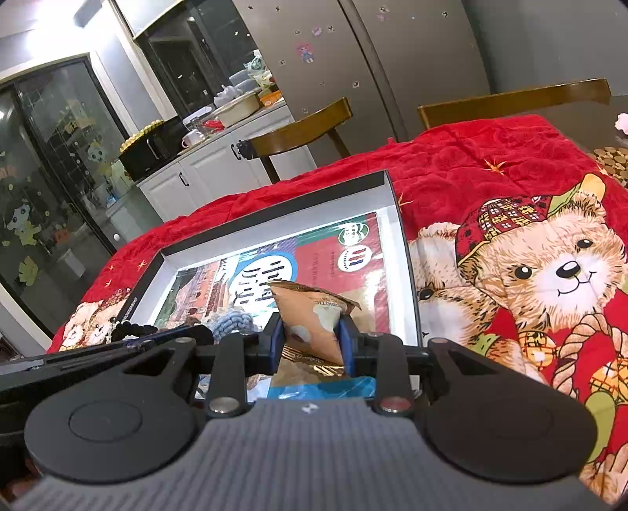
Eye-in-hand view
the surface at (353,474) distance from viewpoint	0.04 meters
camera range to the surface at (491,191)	0.23 meters
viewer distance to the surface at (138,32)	1.53 meters
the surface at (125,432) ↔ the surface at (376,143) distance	1.36 meters
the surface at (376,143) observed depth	1.25 meters
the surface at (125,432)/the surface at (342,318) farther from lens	the surface at (342,318)
